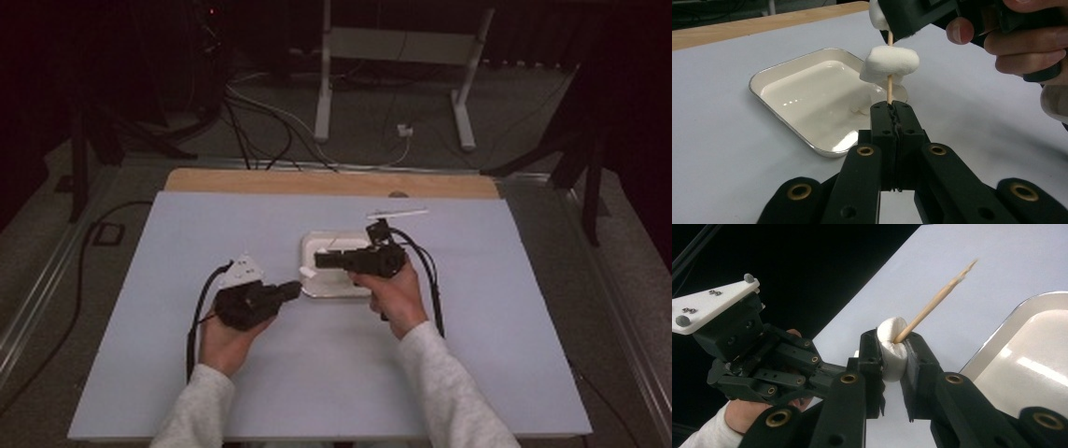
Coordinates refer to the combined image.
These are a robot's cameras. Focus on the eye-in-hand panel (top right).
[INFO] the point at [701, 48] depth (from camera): 279 mm
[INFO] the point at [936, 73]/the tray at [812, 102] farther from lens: the point at [936, 73]
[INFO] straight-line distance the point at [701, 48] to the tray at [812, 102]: 183 mm
